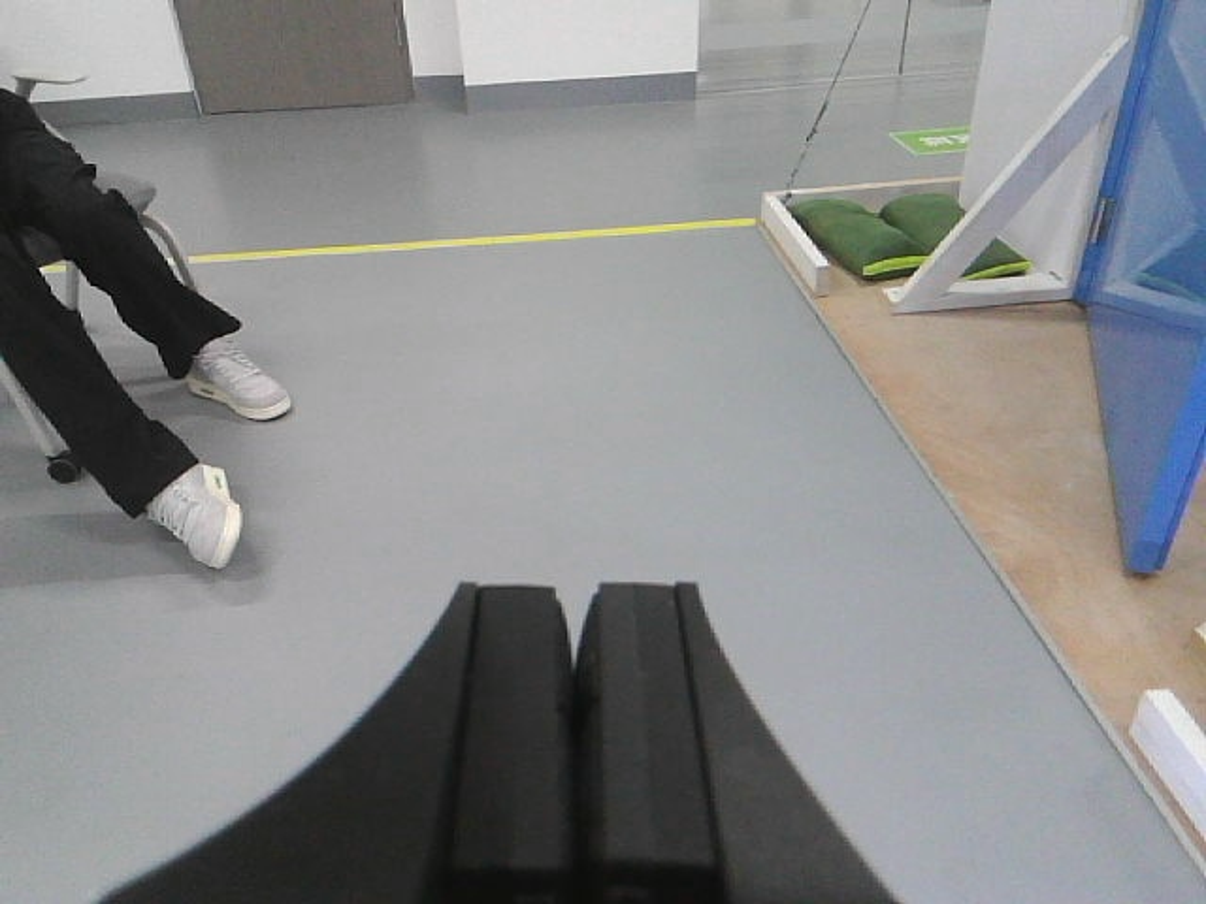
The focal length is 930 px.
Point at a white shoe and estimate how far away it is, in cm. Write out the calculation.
Pixel: (195, 507)
Edges: (182, 540), (227, 489)
Size in the image = sqrt((227 - 182)^2 + (540 - 489)^2) = 68 px
Physical size: about 10.5 cm
Distance from the camera = focal length * physical size / size in the image = 930 * 10.5 / 68 = 143.6 cm
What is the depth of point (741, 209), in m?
2.78
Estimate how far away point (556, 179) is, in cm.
310.2
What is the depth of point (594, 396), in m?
1.91
